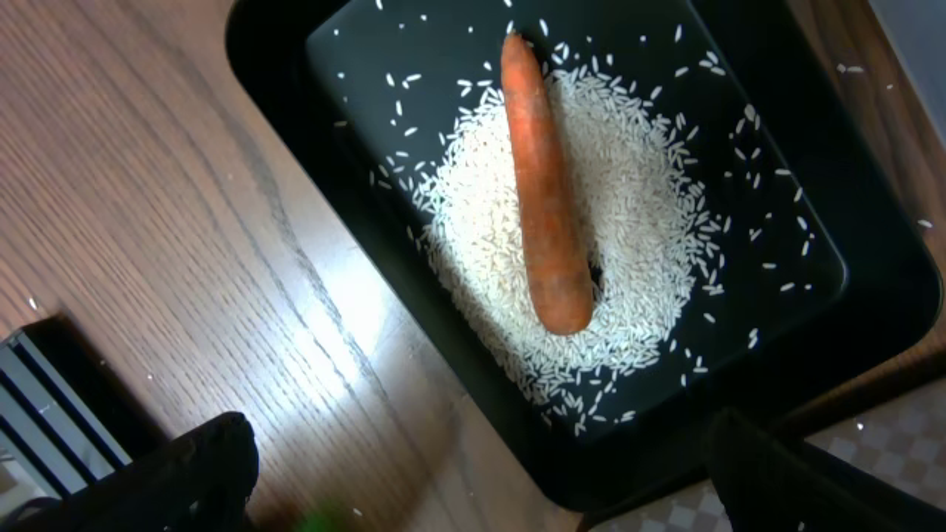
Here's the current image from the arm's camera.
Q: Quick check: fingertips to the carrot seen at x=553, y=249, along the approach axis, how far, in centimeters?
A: About 12.2 cm
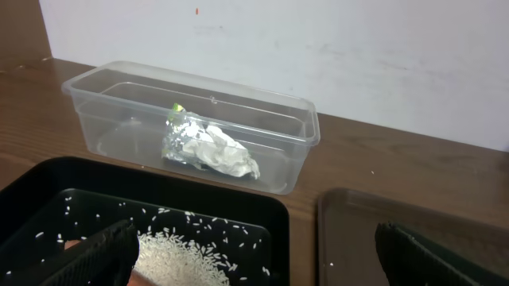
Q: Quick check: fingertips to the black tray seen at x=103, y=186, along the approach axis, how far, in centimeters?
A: About 17.2 cm
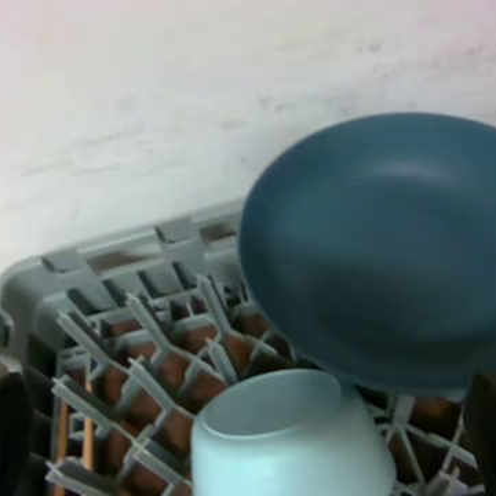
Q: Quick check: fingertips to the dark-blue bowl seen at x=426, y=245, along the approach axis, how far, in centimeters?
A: About 20.2 cm
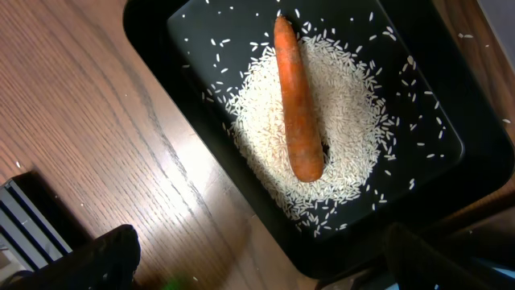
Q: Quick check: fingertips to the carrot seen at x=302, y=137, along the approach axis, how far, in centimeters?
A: About 11.8 cm
